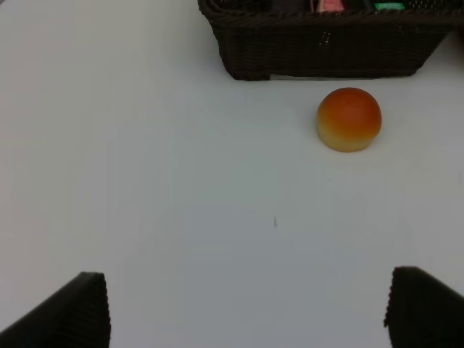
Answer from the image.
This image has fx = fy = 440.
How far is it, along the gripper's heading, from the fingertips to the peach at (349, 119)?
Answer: 32.7 centimetres
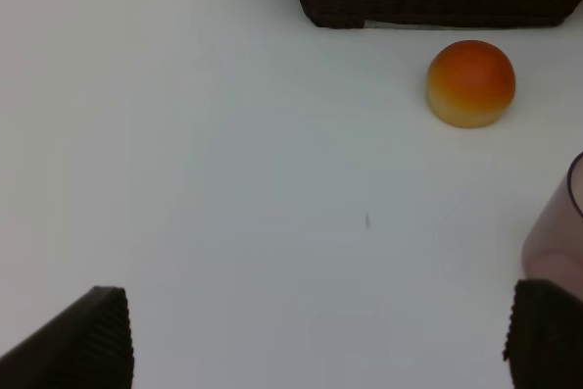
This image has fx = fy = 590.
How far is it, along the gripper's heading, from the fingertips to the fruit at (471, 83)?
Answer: 32.4 centimetres
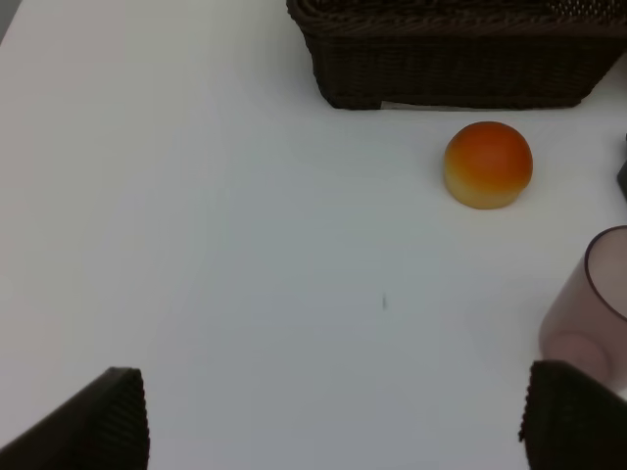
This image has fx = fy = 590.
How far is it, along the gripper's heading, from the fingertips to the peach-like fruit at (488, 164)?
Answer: 32.4 centimetres
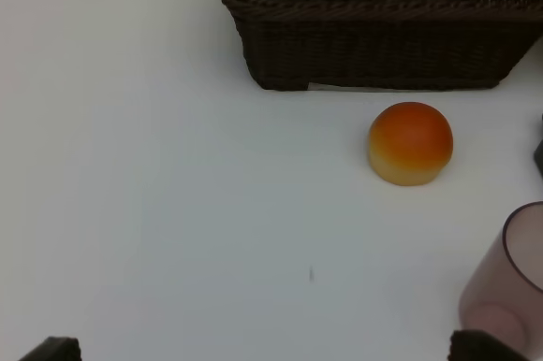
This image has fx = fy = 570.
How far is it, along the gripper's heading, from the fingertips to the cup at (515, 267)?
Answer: 16.3 centimetres
